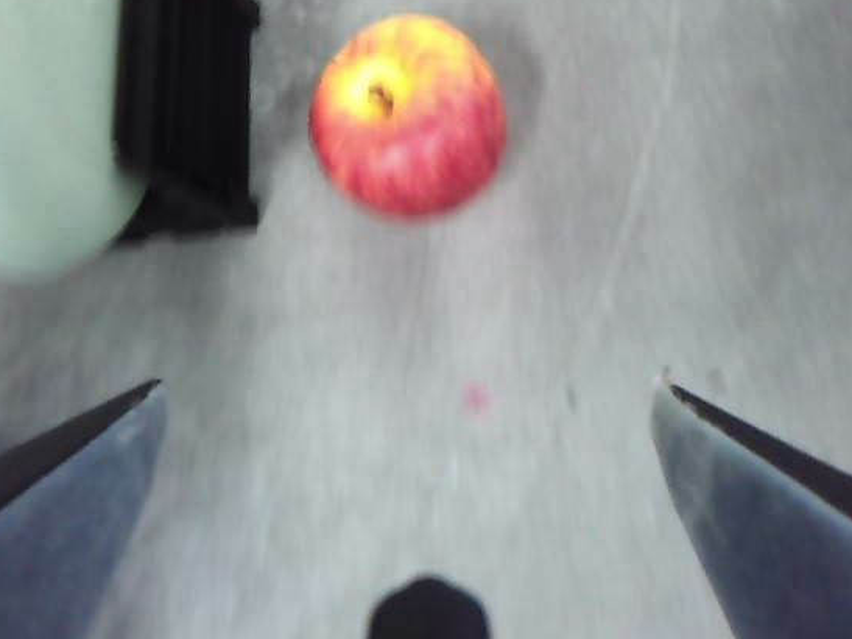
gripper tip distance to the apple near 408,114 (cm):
14.1
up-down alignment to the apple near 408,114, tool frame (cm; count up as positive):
3.1
